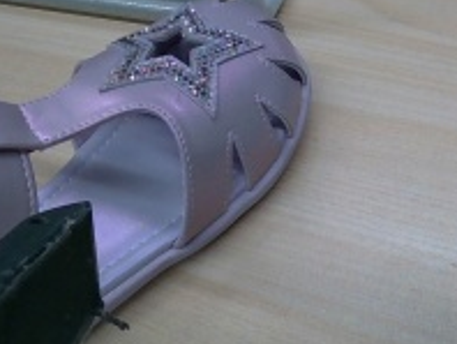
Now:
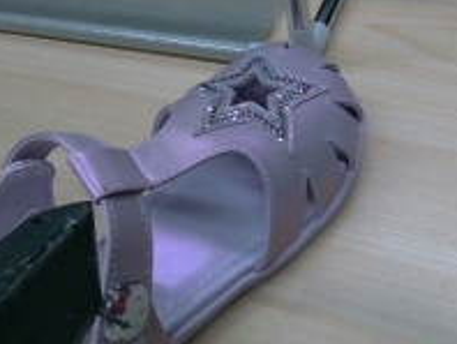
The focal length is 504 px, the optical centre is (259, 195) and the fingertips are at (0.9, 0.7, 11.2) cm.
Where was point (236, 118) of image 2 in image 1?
[150, 74]
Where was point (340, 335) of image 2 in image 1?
[267, 322]
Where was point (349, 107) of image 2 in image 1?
[289, 67]
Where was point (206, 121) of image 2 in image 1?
[116, 75]
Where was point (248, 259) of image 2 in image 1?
[168, 235]
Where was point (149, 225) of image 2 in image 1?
[34, 190]
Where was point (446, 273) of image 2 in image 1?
[391, 254]
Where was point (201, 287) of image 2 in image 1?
[113, 265]
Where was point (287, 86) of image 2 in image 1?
[214, 40]
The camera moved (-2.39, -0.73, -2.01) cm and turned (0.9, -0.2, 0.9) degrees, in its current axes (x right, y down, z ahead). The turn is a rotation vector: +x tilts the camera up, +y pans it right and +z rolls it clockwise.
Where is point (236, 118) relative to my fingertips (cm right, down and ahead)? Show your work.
In image 1: (150, 74)
Lens distortion: small
With the camera's turn undone = (150, 74) rotated by (-0.9, 0.2, -0.9) degrees = (150, 84)
Shift in x = 150 - 236 = -86 px
Pixels from centre = 150 - 259 = -109 px
Depth = (focal length · move right - pixels from centre · move ahead) / shift = (504 · (-2.39) - (-109) · (-2.01)) / (-86) = (-1204.56 - 219.09) / (-86) = -1423.65 / (-86) = 16.6 cm
Right of the camera = (x - centre x) · depth / focal length = (236 - 259) · 16.6 / 504 = -0.8 cm
Down from the camera = (y - centre y) · depth / focal length = (118 - 195) · 16.6 / 504 = -2.5 cm
From the fingertips = (right, down, depth) - fingertips = (-0.8, -2.5, 16.6) - (0.9, 0.7, 11.2) = (-1.7, -3.2, 5.4) cm
Would closing now pinch that exact spot? no
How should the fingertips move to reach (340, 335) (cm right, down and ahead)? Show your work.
In image 1: (267, 322)
Lens distortion: small
With the camera's turn undone = (267, 322) rotated by (-0.9, 0.2, -0.9) degrees = (271, 330)
Shift in x = 271 - 340 = -69 px
Pixels from centre = 271 - 259 = 12 px
Depth = (focal length · move right - pixels from centre · move ahead) / shift = (504 · (-2.39) - 12 · (-2.01)) / (-69) = (-1204.56 - (-24.12)) / (-69) = -1180.44 / (-69) = 17.1 cm
Right of the camera = (x - centre x) · depth / focal length = (340 - 259) · 17.1 / 504 = 2.7 cm
Down from the camera = (y - centre y) · depth / focal length = (335 - 195) · 17.1 / 504 = 4.8 cm
From the fingertips = (right, down, depth) - fingertips = (2.7, 4.8, 17.1) - (0.9, 0.7, 11.2) = (1.8, 4.1, 5.9) cm
Would closing now pinch that exact spot? no
